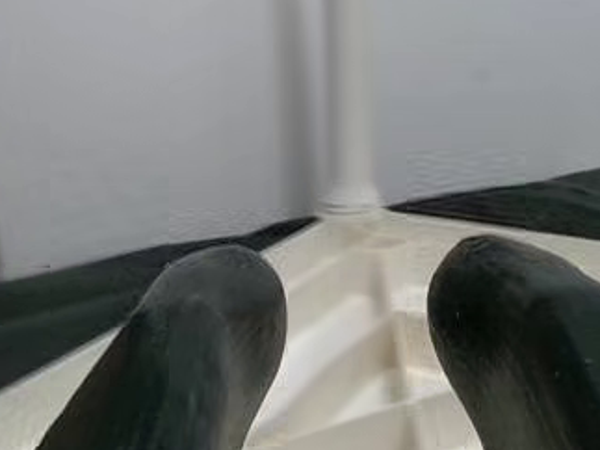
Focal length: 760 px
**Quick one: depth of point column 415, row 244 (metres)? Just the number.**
0.499

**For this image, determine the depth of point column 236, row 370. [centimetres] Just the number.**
7.8

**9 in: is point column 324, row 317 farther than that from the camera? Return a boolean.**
true

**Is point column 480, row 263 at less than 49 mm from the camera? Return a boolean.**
false

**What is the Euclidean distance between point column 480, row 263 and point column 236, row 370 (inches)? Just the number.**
1.3

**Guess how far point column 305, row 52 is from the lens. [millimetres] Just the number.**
586

